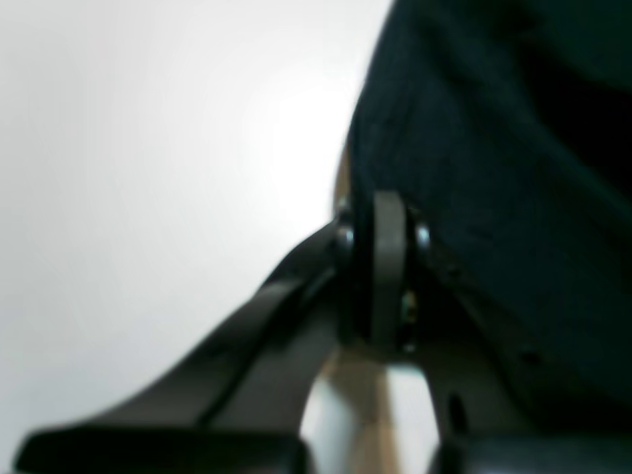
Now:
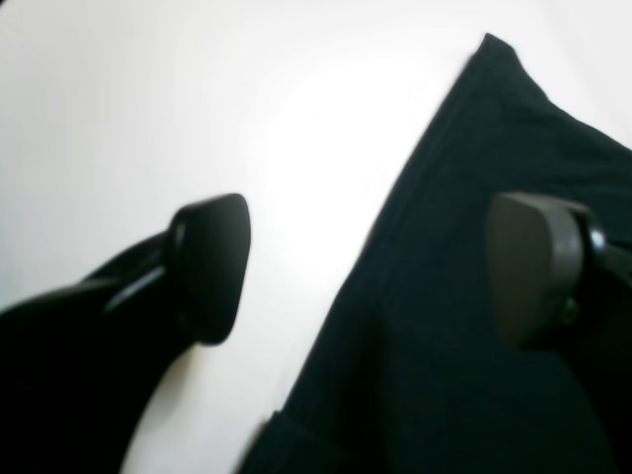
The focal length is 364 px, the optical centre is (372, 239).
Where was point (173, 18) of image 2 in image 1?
out of view
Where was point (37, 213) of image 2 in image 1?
out of view
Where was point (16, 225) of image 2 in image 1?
out of view
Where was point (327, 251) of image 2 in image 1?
[251, 105]
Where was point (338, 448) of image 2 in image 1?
moved
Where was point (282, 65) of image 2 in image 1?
out of view
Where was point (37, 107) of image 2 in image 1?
out of view
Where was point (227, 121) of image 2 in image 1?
out of view
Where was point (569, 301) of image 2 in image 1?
on the gripper
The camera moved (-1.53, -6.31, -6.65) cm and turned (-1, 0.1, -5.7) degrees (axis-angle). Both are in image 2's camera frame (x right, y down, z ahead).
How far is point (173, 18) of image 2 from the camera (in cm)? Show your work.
Match in image 1: out of view, so can't triangulate
Estimated depth ≈ 21.2 cm
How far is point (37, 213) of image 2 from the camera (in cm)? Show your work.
Match in image 1: out of view, so can't triangulate
Estimated depth ≈ 17.4 cm
